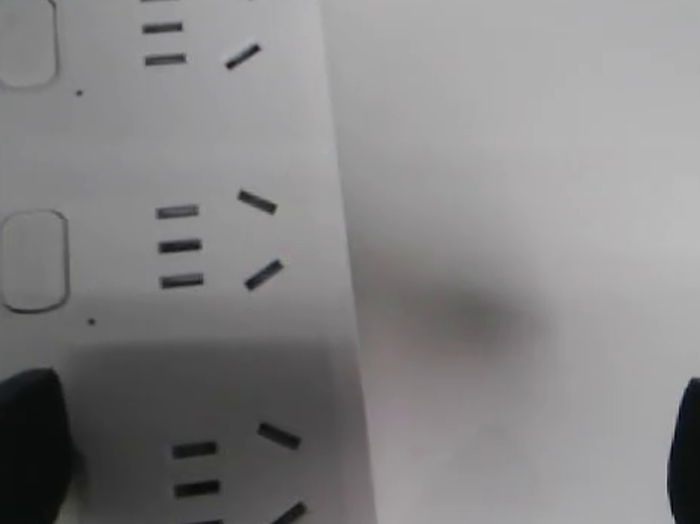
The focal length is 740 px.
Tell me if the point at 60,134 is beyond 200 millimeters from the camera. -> no
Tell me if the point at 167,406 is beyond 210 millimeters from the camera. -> no
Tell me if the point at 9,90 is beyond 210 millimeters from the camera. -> no
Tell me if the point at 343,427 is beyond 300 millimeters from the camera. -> no
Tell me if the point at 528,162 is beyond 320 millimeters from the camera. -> no
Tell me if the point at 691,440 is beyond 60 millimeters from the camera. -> yes
